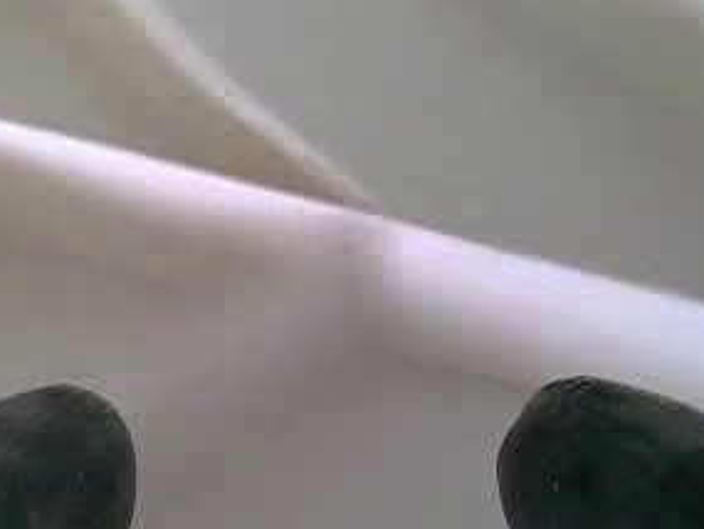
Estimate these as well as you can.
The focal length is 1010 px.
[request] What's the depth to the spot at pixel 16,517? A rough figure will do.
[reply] 7 centimetres
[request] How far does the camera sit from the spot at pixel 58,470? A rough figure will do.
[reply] 8 centimetres
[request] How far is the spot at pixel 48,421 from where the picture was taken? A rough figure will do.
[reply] 8 centimetres
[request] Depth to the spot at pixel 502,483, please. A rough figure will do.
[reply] 10 centimetres
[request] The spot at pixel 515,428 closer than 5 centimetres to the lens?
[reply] no
